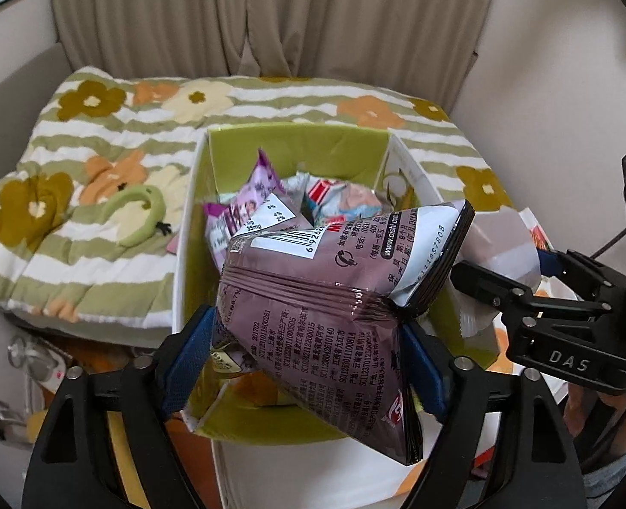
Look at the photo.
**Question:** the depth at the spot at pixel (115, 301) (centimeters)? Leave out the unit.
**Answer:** 41.6

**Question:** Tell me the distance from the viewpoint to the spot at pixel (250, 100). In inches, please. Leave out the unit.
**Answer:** 34.4

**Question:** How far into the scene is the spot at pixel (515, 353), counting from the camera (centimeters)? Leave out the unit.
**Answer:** 8.4

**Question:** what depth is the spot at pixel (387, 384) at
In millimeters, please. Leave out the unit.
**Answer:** 85

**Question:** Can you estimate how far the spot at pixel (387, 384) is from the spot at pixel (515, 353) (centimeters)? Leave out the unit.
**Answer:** 6.1

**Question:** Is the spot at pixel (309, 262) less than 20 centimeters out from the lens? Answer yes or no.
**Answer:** yes

